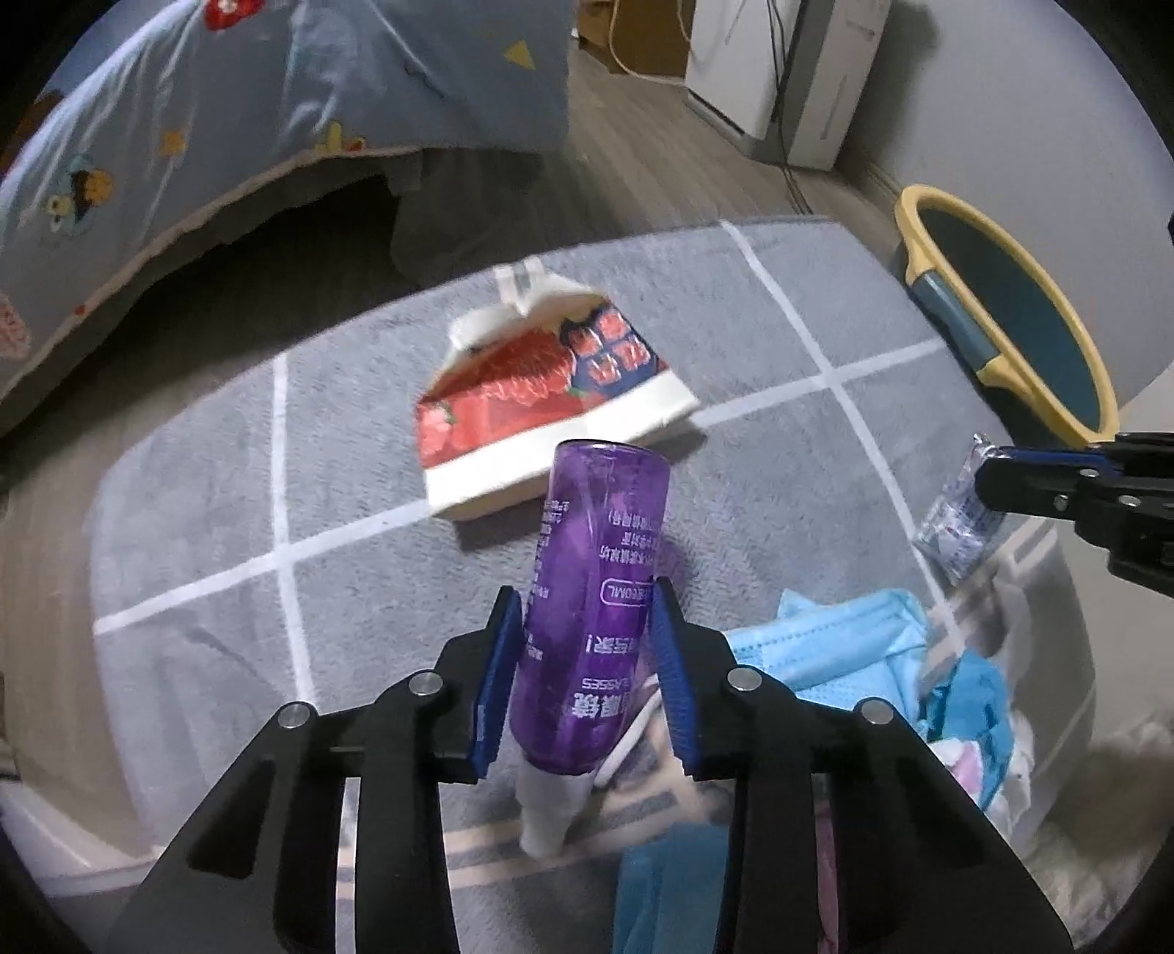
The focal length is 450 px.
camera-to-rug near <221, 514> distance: 149mm
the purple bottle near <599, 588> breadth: 28mm
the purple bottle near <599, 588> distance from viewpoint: 104mm
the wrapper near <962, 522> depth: 128mm
